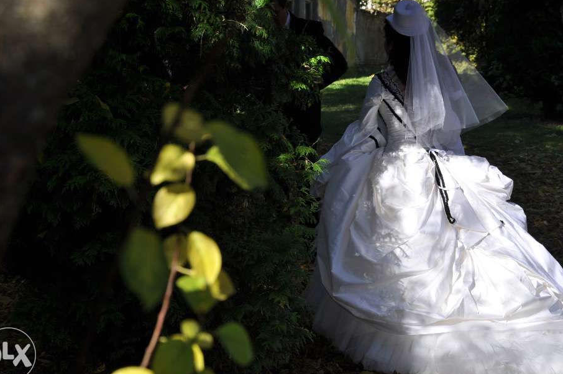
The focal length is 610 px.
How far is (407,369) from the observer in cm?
329

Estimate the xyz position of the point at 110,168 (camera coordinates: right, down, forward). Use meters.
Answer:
(-0.21, -0.02, 0.73)

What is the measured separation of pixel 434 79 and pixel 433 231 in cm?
105

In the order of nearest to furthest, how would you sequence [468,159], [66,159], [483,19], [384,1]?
[66,159] < [468,159] < [483,19] < [384,1]

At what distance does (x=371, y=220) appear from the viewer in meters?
3.81

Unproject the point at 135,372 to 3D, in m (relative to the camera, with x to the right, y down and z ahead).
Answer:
(-0.18, 0.23, 0.77)

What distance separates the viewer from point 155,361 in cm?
74

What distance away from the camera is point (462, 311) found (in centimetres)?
339

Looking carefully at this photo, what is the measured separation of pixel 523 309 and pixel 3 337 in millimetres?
2790

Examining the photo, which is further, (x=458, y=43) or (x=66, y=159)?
(x=458, y=43)

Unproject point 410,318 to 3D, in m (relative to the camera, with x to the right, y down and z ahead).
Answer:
(0.72, 0.73, 3.39)

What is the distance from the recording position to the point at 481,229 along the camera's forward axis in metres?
3.68

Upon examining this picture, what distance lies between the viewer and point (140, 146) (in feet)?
7.93

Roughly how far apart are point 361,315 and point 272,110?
1367mm

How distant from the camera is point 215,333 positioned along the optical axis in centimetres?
80

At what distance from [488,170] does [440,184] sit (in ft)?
1.41

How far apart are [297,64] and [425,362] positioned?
67.8 inches

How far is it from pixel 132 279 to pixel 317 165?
94.2 inches

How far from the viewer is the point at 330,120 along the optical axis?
35.9ft

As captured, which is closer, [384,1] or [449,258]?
[449,258]

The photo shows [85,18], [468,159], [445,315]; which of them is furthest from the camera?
[468,159]

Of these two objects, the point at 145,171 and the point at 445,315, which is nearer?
the point at 145,171

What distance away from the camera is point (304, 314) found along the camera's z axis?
3.24 metres
